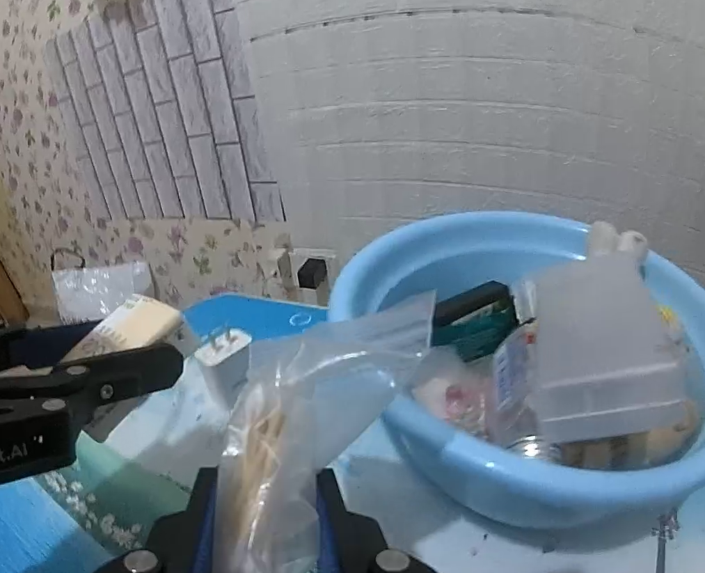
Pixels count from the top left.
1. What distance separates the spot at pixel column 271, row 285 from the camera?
1.032 meters
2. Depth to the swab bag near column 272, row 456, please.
0.119 meters
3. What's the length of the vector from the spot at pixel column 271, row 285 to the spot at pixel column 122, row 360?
0.905 meters
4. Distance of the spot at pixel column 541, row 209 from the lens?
0.701 meters
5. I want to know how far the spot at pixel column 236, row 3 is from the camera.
0.669 meters
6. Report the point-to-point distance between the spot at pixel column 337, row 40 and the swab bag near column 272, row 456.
0.734 meters
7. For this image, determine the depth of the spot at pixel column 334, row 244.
0.905 meters
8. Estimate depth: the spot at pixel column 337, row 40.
0.666 meters
